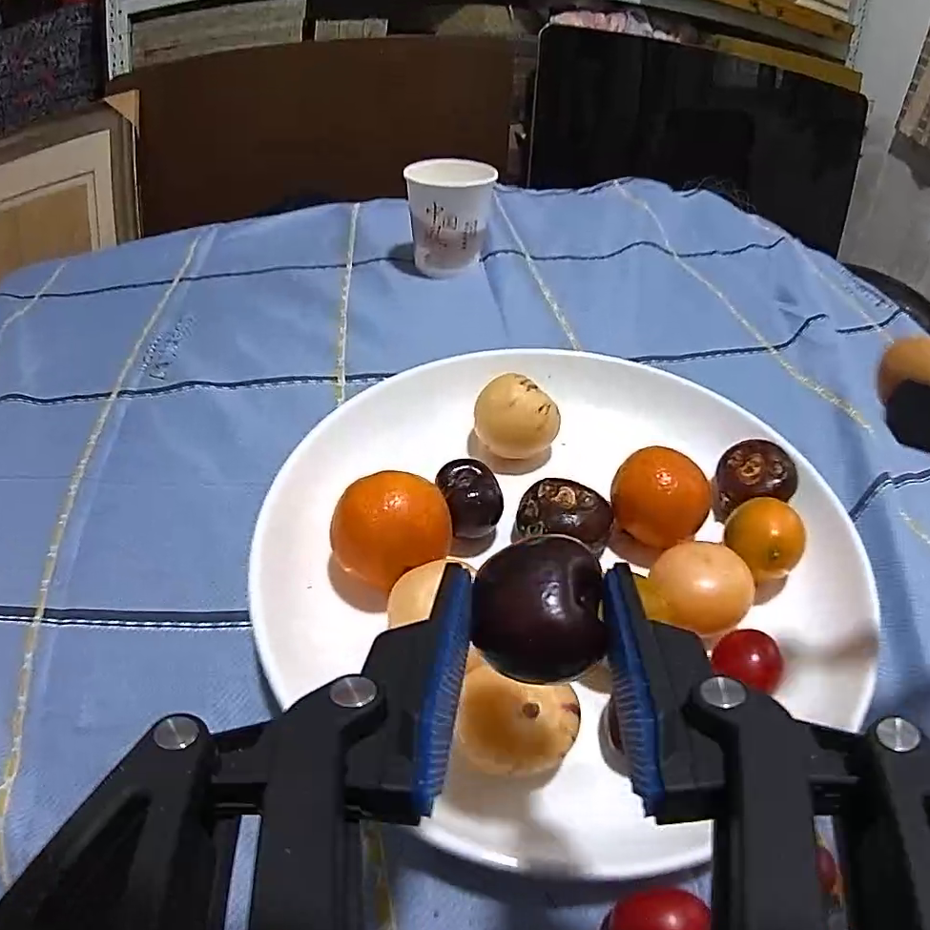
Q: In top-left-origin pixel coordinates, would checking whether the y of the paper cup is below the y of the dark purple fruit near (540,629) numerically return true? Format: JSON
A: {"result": "yes"}
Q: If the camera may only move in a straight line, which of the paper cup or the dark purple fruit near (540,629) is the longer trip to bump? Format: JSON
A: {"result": "the paper cup"}
